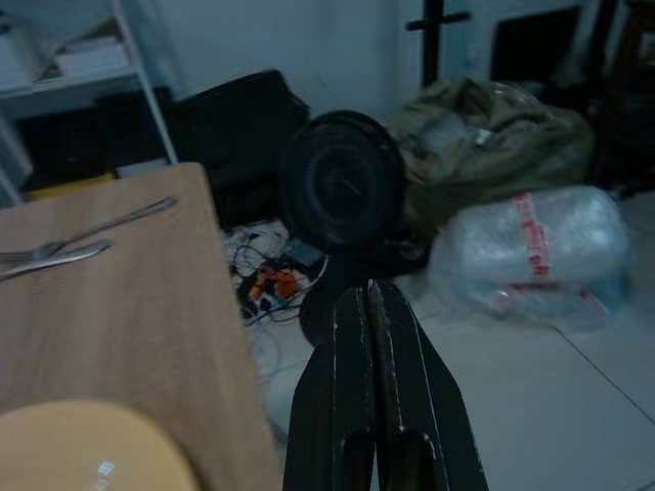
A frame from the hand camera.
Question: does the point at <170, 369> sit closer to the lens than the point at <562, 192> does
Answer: yes

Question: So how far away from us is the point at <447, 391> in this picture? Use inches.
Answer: 2.8

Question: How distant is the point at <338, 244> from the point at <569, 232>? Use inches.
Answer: 22.4

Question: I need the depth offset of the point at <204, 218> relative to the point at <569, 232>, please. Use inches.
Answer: -22.7

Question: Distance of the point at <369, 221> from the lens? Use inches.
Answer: 39.5

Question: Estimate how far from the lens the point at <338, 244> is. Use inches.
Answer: 38.0

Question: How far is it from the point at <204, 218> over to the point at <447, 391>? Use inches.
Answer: 16.3

